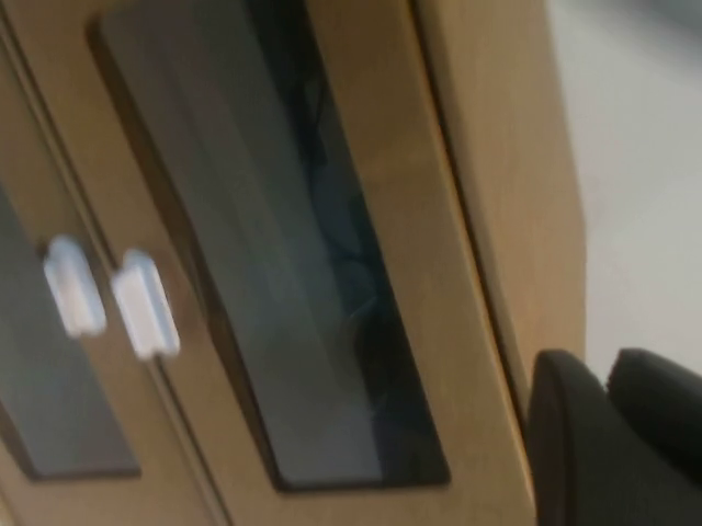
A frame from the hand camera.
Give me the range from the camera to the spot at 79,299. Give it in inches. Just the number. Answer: 10.0
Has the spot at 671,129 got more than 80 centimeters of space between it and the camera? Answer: No.
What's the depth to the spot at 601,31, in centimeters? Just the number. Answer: 45.6
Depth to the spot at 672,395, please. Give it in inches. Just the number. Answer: 4.0
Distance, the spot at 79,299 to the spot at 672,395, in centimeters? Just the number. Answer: 21.4
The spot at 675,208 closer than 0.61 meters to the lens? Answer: Yes.
